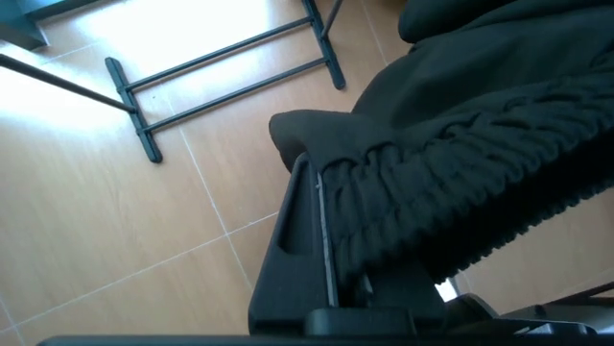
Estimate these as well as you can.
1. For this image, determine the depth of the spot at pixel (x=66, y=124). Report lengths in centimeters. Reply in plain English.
The distance between the lens and the spot at pixel (x=66, y=124) is 114.8 centimeters.
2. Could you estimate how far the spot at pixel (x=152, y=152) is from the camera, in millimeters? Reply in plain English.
The distance between the lens and the spot at pixel (x=152, y=152) is 1144 millimeters.
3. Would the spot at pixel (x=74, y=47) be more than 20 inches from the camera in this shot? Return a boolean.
True
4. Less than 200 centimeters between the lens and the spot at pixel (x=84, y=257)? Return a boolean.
True
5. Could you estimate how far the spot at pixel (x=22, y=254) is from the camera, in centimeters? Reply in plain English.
In this image, the depth of the spot at pixel (x=22, y=254) is roughly 113.3 centimeters.
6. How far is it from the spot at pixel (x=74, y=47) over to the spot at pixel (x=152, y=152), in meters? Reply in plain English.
From the spot at pixel (x=74, y=47) to the spot at pixel (x=152, y=152) it is 0.485 meters.
